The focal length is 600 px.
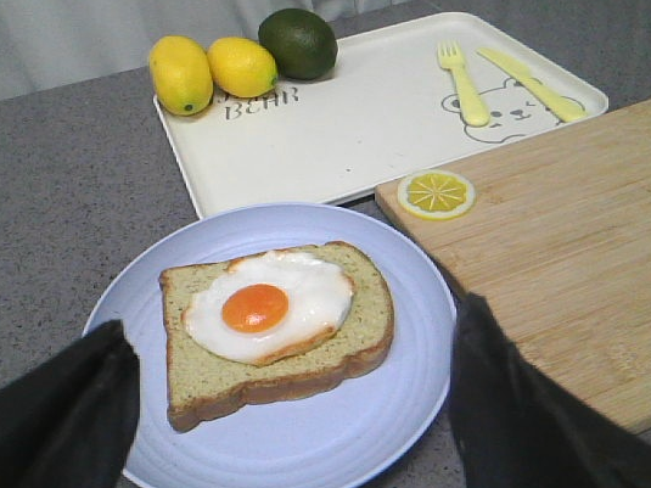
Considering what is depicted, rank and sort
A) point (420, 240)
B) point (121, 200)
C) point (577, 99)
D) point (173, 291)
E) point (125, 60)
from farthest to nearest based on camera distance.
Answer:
1. point (125, 60)
2. point (577, 99)
3. point (121, 200)
4. point (420, 240)
5. point (173, 291)

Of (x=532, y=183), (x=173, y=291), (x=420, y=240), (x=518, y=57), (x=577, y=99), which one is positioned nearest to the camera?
(x=173, y=291)

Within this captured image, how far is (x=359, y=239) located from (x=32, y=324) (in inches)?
9.32

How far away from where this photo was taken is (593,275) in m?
0.384

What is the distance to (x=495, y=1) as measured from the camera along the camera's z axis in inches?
29.70

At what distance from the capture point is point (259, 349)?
1.126ft

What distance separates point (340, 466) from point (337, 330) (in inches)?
3.06

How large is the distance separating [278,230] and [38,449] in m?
0.364

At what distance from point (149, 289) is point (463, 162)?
0.262 m

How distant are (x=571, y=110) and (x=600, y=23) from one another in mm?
214

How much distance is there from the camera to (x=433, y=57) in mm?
648

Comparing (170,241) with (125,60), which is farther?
(125,60)

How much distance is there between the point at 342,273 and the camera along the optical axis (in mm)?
382

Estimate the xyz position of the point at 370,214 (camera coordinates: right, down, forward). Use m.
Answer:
(0.035, -0.023, 0.469)

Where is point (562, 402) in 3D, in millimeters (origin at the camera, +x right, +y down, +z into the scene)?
(32, 22, 84)

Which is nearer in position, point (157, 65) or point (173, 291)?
point (173, 291)

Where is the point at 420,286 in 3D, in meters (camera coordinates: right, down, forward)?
(0.061, 0.027, 0.386)

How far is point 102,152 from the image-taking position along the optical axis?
0.570 meters

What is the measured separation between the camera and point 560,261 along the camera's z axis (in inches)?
15.60

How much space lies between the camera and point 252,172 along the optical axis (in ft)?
1.713

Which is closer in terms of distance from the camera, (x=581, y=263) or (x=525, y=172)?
(x=581, y=263)

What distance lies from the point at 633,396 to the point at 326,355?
0.535 ft

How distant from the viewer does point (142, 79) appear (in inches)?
26.61
